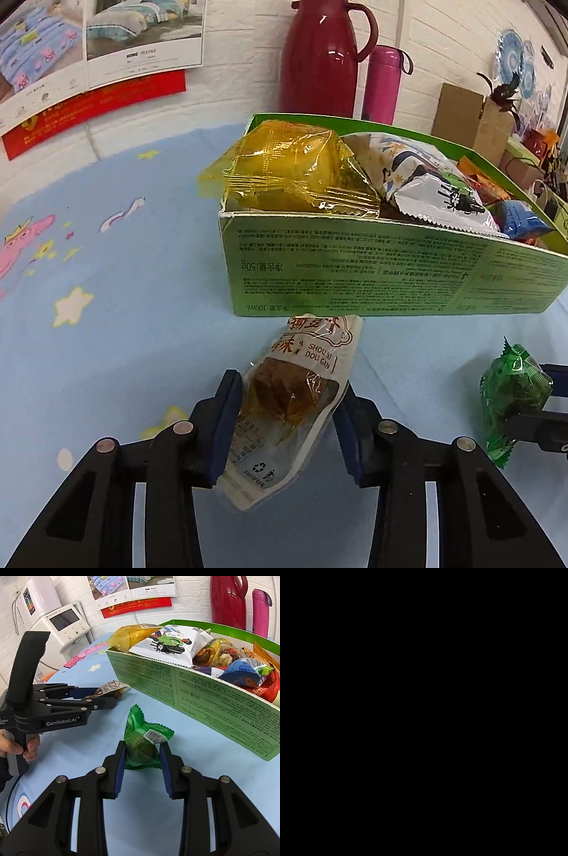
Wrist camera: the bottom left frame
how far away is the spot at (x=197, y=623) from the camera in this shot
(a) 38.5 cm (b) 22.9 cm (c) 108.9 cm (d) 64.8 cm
b
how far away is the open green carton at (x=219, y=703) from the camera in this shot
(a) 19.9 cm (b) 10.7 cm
b
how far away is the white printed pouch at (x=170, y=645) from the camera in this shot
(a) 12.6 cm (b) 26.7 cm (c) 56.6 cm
a
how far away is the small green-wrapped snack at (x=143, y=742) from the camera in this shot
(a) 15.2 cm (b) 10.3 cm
b
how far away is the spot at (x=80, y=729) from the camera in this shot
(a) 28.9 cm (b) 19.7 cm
b
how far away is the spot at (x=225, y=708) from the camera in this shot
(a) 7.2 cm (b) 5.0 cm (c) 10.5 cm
c
